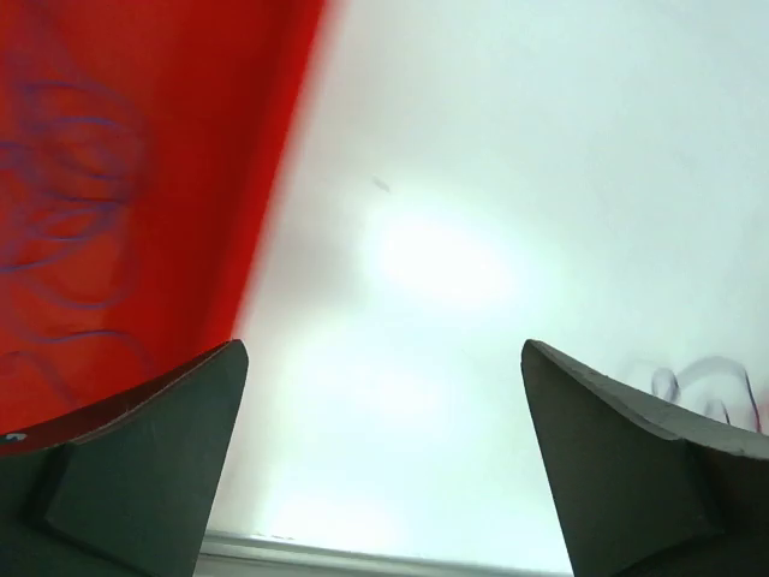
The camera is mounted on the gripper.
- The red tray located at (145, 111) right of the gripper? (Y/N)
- N.
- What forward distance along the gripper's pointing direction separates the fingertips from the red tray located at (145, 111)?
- 179 mm more.
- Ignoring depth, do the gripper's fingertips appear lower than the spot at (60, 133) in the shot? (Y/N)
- Y.
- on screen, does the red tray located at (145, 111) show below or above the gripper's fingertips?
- The red tray located at (145, 111) appears above the gripper's fingertips in the image.
